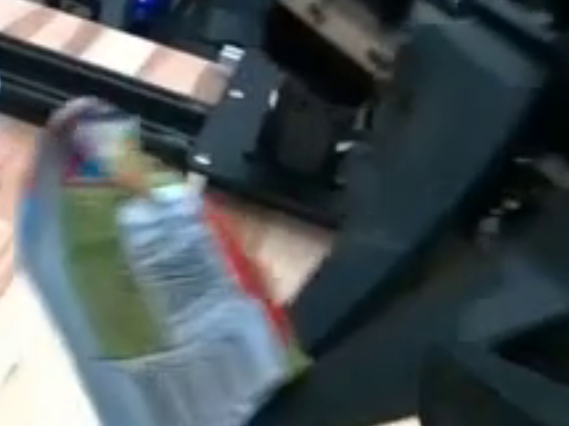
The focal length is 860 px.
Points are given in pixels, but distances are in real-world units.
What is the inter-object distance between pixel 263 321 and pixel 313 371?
0.019 metres

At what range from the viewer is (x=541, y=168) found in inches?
6.94

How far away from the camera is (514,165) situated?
0.173 m

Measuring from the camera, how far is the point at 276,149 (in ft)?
1.761

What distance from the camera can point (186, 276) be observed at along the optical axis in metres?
0.124

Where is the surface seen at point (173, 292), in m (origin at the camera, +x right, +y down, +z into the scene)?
(-0.016, 0.011, 0.123)

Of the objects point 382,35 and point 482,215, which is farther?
point 382,35

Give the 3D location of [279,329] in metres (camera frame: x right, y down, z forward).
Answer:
(-0.001, 0.019, 0.140)

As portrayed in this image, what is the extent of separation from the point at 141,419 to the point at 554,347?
74 mm

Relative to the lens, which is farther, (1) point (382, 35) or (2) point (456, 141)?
(1) point (382, 35)

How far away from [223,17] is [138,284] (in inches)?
105.72

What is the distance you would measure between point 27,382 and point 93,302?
0.258 metres

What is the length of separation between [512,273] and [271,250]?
1.160 ft

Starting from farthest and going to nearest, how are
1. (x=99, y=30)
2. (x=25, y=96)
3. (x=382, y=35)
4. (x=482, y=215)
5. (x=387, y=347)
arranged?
(x=99, y=30)
(x=25, y=96)
(x=382, y=35)
(x=482, y=215)
(x=387, y=347)

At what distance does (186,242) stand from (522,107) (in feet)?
0.229

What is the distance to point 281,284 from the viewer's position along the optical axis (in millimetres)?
479

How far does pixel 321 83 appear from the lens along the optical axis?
233 millimetres

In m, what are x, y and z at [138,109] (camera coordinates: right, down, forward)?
(-0.100, -0.070, 0.576)

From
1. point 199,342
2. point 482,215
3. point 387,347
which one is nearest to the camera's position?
point 199,342

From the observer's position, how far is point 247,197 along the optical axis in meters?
0.525

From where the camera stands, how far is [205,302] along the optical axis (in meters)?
0.125

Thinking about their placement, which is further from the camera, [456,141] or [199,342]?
[456,141]

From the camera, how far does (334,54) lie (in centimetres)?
22.1
